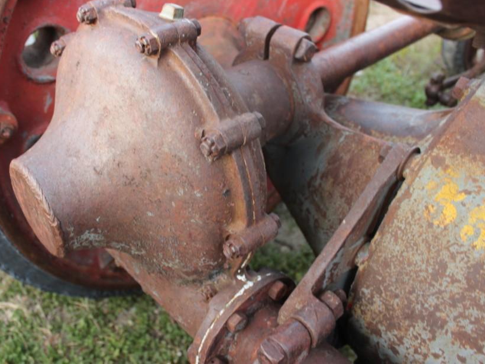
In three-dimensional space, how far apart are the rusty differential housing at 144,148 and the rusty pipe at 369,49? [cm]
approx. 61.4 centimeters
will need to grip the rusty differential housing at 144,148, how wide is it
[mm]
approx. 367 millimeters
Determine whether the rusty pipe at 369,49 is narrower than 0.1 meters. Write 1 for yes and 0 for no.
1
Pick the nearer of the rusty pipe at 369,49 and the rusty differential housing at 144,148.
the rusty differential housing
